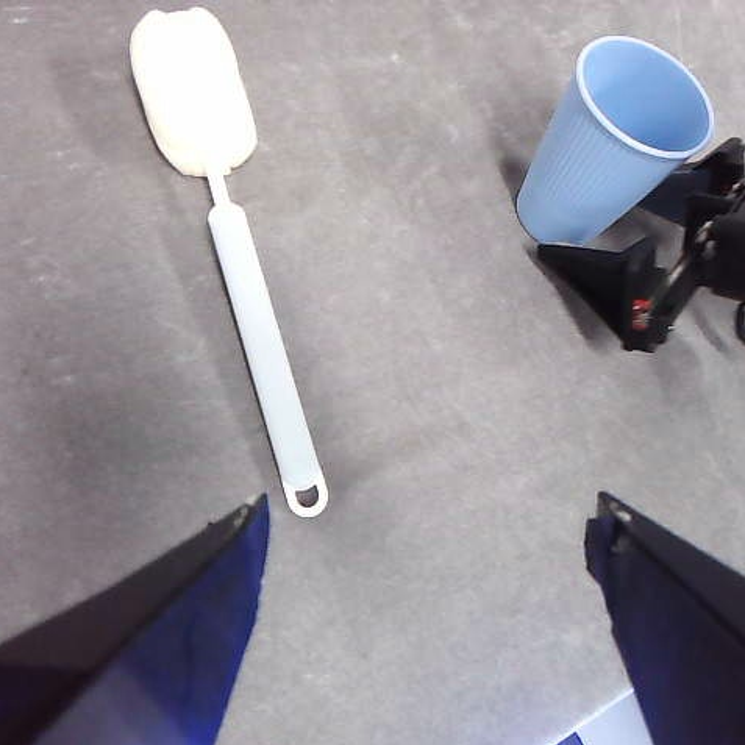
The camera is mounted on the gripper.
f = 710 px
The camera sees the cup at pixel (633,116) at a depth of 17.1 inches.
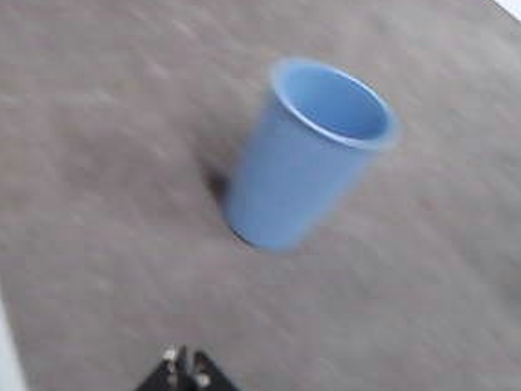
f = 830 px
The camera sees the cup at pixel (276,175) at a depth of 20.2 inches.
